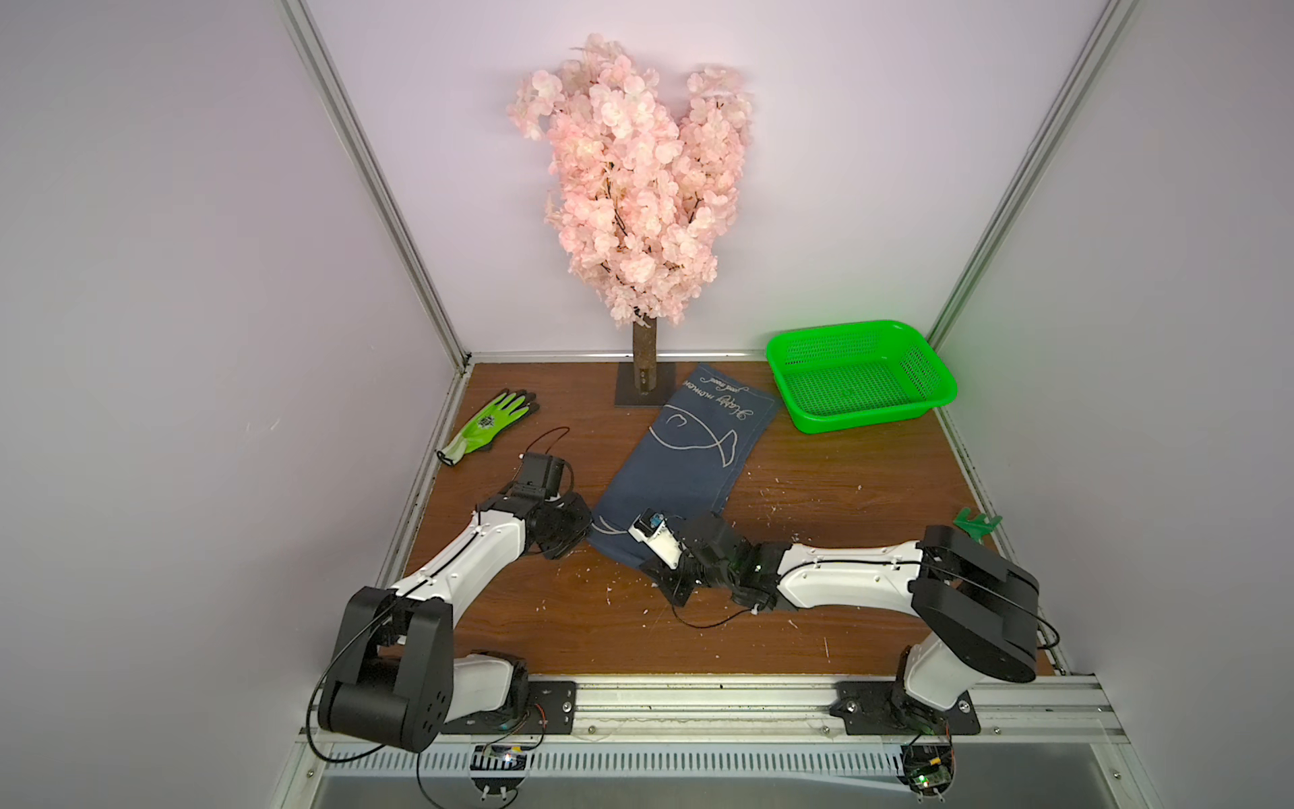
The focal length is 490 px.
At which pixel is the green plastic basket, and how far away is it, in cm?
(854, 375), 119.0 cm
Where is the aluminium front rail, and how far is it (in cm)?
(786, 711), 76.0 cm
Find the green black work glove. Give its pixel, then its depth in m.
(512, 405), 1.115 m
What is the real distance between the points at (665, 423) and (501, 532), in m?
0.560
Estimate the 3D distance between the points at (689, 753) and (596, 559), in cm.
33.3
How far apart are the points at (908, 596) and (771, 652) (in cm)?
40.2
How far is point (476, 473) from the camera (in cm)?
104.1
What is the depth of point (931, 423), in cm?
110.8
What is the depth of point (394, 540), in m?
0.986
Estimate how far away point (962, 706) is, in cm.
74.4
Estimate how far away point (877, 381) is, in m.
1.171
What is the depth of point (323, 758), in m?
0.407
